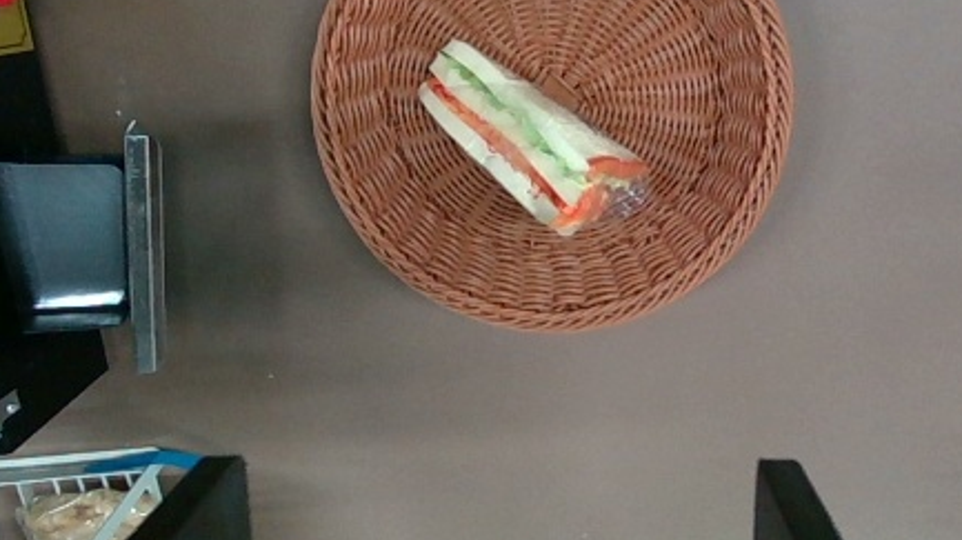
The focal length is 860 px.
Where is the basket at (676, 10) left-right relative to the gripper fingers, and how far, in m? Right: 0.080 metres
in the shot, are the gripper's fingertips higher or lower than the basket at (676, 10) Lower
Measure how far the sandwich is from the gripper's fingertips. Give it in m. Approximately 0.336 metres
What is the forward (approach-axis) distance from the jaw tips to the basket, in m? Approximately 0.405 metres
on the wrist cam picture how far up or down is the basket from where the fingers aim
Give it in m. Up: 0.105 metres
